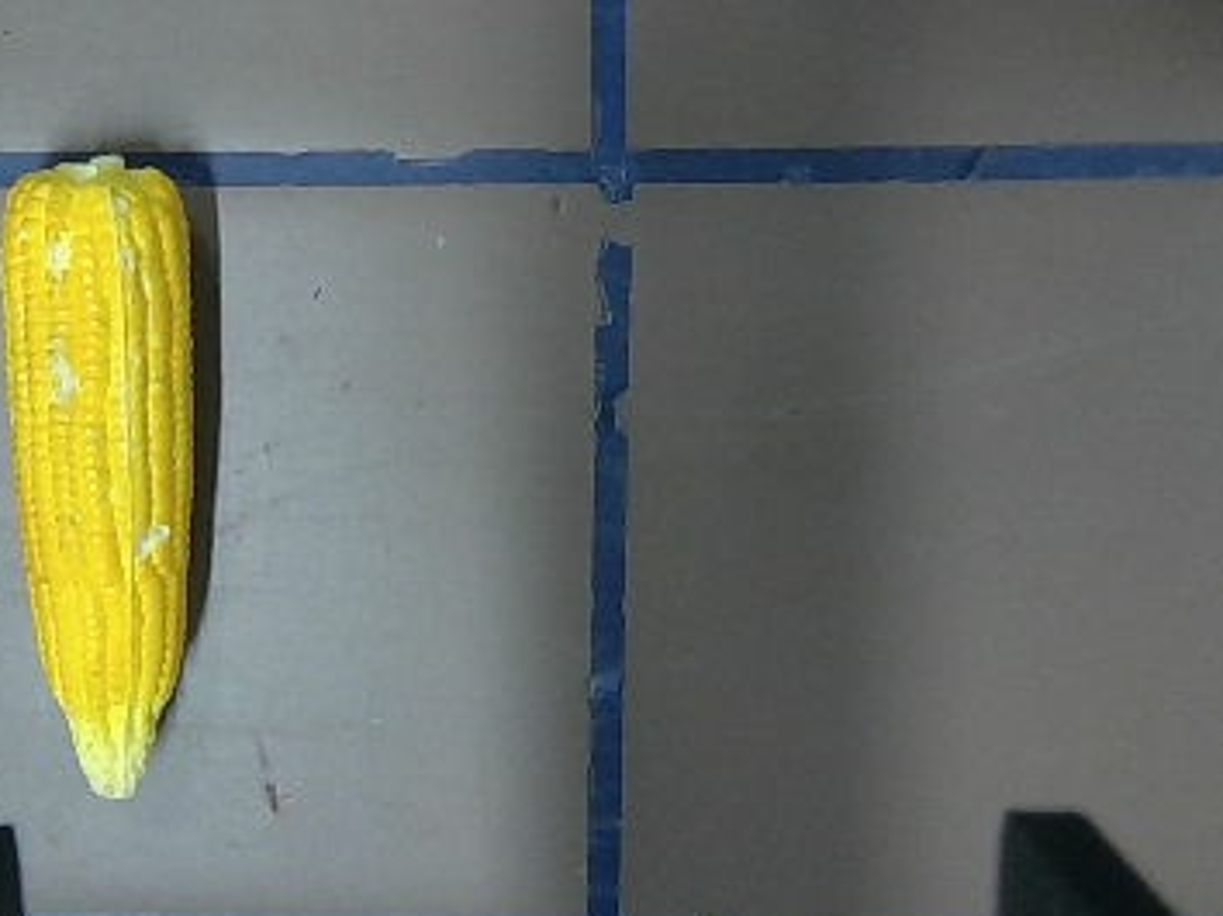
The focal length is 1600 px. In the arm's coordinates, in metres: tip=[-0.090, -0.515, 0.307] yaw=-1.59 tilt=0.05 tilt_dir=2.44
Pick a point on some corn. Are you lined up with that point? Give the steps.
Corn: at (105, 464)
Where the gripper would land: (451, 321)
Gap right in the picture ≈ -0.095 m
Gap up in the picture ≈ -0.032 m
Picture right, in the arm's axes = (cos(yaw), sin(yaw)) = (cos(-1.59), sin(-1.59)) = (-0.019, -1.000)
Picture up, in the arm's axes = (-sin(yaw), cos(yaw)) = (1.000, -0.019)
Move = gap right × picture right + gap up × picture up = -0.095 × (-0.019, -1.000) + (-0.032) × (1.000, -0.019) = (-0.030, 0.096) m
Goal = tip + move = (-0.090, -0.515) + (-0.030, 0.096) = (-0.120, -0.419) m
Length of the move = √((-0.030)² + 0.096²) = 0.101 m
Lined up (within 0.02 m)? 0.101 ≥ 0.02, so no
